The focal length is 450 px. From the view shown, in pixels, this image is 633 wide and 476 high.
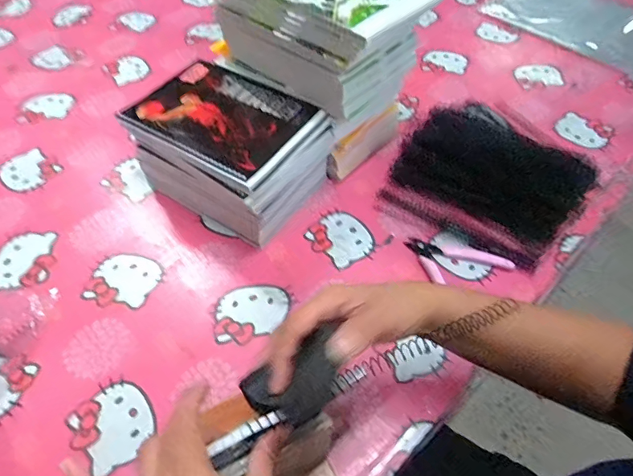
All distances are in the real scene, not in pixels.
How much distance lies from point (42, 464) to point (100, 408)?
0.203 ft

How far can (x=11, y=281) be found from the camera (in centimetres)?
52.9

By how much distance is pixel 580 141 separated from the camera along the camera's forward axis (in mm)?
688

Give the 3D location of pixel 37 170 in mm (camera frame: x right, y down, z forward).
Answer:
(-394, -95, 639)

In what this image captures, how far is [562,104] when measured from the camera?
76.2 centimetres

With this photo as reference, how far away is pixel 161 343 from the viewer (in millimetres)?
489

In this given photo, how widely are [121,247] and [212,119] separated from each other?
19.4 cm

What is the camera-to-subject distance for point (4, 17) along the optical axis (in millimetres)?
906

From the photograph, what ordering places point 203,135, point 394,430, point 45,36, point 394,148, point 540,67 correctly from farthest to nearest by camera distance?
1. point 45,36
2. point 540,67
3. point 394,148
4. point 203,135
5. point 394,430

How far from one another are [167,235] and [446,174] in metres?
0.37

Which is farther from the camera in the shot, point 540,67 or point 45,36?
point 45,36

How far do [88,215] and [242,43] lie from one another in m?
0.30

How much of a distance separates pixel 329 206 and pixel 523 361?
0.32 metres

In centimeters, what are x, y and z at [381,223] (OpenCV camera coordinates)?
(8.5, -1.8, 58.5)

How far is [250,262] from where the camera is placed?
0.55 meters

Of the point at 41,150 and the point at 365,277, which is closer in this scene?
the point at 365,277

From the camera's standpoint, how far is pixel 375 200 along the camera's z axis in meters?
0.60

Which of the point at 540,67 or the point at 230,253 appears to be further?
the point at 540,67

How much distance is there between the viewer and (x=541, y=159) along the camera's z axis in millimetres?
591

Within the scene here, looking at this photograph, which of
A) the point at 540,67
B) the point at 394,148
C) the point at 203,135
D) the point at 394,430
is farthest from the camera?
the point at 540,67

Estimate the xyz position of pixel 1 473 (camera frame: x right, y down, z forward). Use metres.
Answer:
(-0.285, 0.213, 0.409)

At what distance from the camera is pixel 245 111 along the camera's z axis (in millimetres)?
539

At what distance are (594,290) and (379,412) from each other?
5.632 feet
